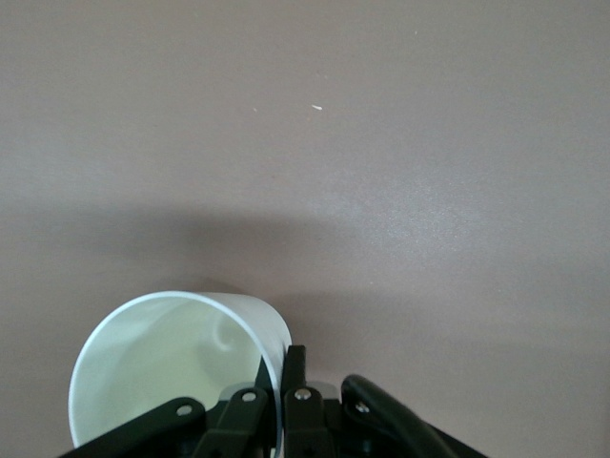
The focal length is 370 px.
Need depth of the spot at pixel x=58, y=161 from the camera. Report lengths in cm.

23.4 cm.

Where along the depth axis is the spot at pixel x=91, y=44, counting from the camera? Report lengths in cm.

23.3 cm.

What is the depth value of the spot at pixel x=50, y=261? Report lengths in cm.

23.5 cm.

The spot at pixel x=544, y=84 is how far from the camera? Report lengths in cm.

22.8 cm.

